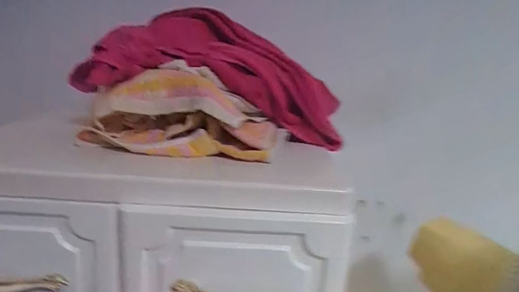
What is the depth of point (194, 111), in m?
0.43
